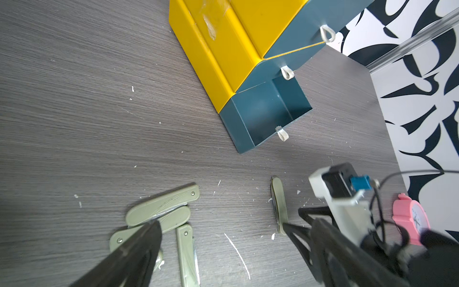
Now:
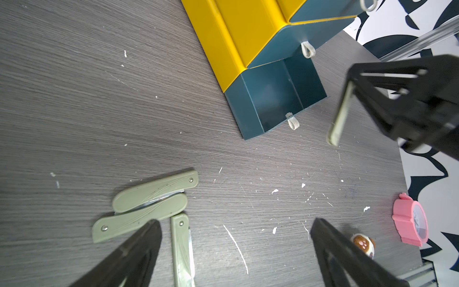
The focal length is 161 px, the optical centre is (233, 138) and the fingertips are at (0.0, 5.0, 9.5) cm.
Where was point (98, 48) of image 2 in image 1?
[111, 86]
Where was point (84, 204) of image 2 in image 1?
[102, 220]
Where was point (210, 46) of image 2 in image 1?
[203, 76]
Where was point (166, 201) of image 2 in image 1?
[172, 213]
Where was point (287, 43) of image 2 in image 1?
[268, 69]
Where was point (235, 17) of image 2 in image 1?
[222, 54]
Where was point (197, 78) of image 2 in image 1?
[195, 103]
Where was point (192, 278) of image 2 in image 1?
[198, 284]
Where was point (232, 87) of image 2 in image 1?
[224, 109]
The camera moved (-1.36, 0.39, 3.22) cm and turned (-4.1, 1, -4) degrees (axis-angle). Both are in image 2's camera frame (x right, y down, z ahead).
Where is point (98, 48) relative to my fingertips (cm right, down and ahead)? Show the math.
In image 1: (111, 86)
Lens distortion: small
Without the rotation = (111, 86) rotated by (4.1, -1, 4) degrees = (107, 63)
Disparity in y = 63 - 48 = 15 px
Pixels from centre = 63 - 138 = -75 px
Depth = (focal length * move down - pixels from centre * move ahead) / disparity = (161 * 0.39 - (-75) * 3.22) / 15 = (62.79 - (-241.5)) / 15 = 304.29 / 15 = 20.3 cm
Right of the camera: about -17.2 cm
Down from the camera: about -10.7 cm
From the fingertips = (right, down, depth) - fingertips = (-17.2, -10.7, 20.3) - (0.0, 5.0, 9.5) = (-17.2, -15.7, 10.8) cm
Would the fingertips close on that exact spot? no
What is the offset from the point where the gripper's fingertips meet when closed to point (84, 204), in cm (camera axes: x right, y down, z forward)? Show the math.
In image 1: (102, 220)
Lens distortion: small
Without the rotation = (102, 220) rotated by (4.1, -1, 4) degrees = (97, 198)
Disparity in x = 97 - 84 = 13 px
Pixels from centre = 97 - 233 = -136 px
Depth = (focal length * move right - pixels from centre * move ahead) / disparity = (161 * (-1.36) - (-136) * 3.22) / 13 = (-218.96 - (-437.92)) / 13 = 218.96 / 13 = 16.8 cm
Right of the camera: about -15.7 cm
Down from the camera: about 6.5 cm
From the fingertips = (right, down, depth) - fingertips = (-15.7, 6.5, 16.8) - (0.0, 5.0, 9.5) = (-15.7, 1.5, 7.3) cm
Would the fingertips close on that exact spot? no
